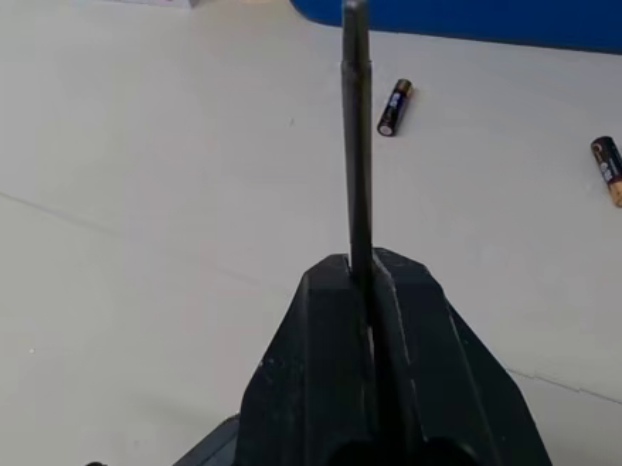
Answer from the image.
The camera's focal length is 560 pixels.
1. Roughly how far is the point at [602, 356] from the point at [174, 371] in the actual scene?
0.25 m
2. Find the depth of the point at [125, 199].
0.44 m
3. 0.2 m — is the point at [602, 356] closer than that to the camera?
no
4. Work out how far the point at [64, 210] is from the camera's viewpoint.
0.45 m
5. What is the Euclidean distance between the point at [84, 387] and the point at [177, 3]?
0.39 m
